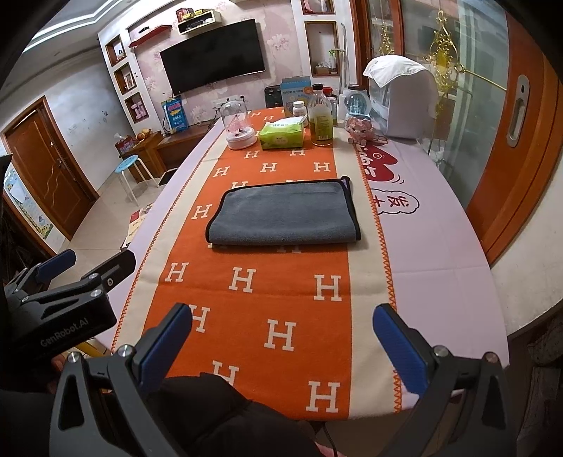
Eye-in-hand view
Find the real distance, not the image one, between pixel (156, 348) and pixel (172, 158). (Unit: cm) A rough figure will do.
The distance is about 271 cm.
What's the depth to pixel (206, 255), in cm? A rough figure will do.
It's about 42 cm away.
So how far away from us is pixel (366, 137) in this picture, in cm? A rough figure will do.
Close to 60 cm.
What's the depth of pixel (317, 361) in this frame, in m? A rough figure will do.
It's about 0.27 m away.
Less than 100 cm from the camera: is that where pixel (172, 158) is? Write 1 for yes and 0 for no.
0
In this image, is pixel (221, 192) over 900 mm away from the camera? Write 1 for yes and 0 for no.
0
